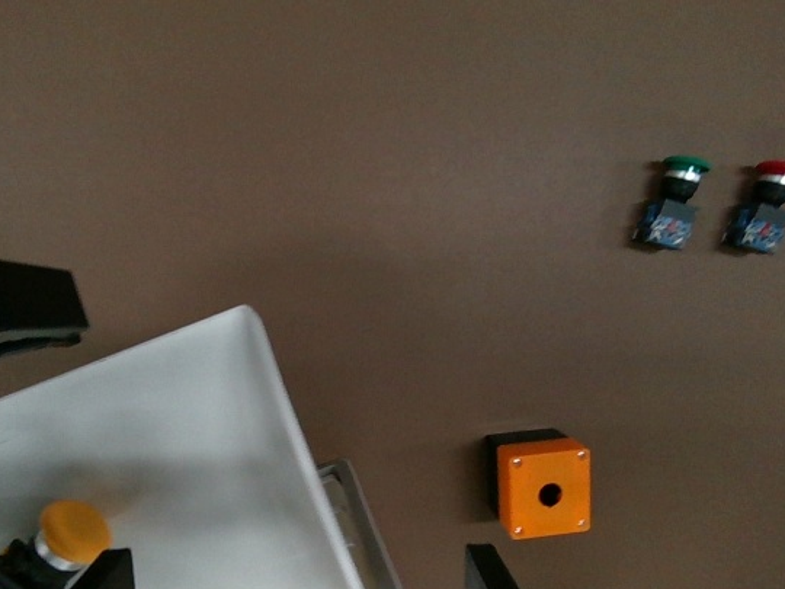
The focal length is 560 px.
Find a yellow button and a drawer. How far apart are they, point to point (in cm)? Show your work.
Yellow button: at (70, 531), depth ≈ 28.2 cm
Drawer: at (205, 438), depth ≈ 30.3 cm
Offset in the image plane ≈ 7.7 cm
Depth offset = 30.3 - 28.2 = 2.1 cm
Straight-line distance = √(offset in the image plane² + depth offset²) = √(7.7² + 2.1²) = 8.0 cm
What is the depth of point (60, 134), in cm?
47.2
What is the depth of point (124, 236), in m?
0.490
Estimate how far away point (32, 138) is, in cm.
47.2
